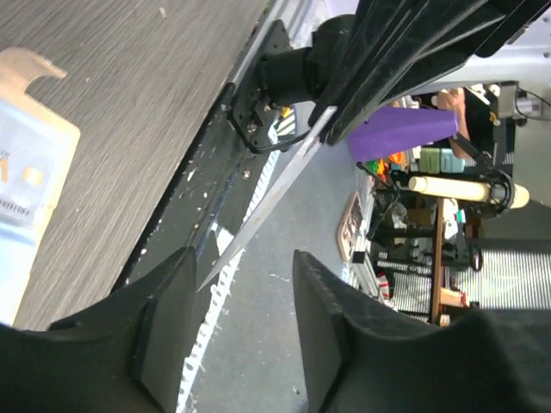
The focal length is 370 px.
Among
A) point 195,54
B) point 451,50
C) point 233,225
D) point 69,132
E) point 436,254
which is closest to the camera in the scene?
point 451,50

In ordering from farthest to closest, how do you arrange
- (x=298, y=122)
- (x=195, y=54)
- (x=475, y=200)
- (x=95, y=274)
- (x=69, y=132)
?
1. (x=475, y=200)
2. (x=298, y=122)
3. (x=195, y=54)
4. (x=95, y=274)
5. (x=69, y=132)

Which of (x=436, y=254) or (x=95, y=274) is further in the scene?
(x=436, y=254)

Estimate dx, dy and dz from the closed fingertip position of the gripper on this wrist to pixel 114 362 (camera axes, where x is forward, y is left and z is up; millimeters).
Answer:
(-89, 12, -7)

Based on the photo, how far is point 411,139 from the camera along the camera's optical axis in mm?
767

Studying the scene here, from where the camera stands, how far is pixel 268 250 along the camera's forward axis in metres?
0.481

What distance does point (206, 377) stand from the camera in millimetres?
365

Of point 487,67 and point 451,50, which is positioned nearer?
point 451,50

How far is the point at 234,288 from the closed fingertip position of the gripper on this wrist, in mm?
276

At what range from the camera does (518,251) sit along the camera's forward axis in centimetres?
391.3

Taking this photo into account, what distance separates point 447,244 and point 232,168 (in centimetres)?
273.6

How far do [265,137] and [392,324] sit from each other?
1.345ft

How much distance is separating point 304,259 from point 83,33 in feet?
0.777

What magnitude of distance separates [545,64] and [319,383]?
415 mm

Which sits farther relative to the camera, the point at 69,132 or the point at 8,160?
the point at 69,132

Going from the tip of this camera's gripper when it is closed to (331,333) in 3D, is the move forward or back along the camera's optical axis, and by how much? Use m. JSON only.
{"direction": "back", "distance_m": 0.070}

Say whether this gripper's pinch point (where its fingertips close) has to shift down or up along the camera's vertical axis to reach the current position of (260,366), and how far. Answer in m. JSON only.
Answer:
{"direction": "down", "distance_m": 0.179}

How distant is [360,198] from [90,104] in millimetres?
669

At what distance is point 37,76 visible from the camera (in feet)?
0.694

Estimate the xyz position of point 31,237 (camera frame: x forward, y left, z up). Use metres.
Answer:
(0.211, 0.146, -0.018)

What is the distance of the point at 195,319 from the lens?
351mm

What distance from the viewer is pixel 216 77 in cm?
39.1

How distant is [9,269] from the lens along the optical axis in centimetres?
20.0

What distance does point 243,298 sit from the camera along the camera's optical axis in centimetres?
42.7

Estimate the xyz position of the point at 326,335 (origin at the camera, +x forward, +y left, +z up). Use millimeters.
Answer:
(85, -11, -29)

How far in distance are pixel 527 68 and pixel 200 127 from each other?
32.7 cm

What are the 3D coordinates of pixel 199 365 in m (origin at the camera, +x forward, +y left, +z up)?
(0.356, 0.075, -0.155)
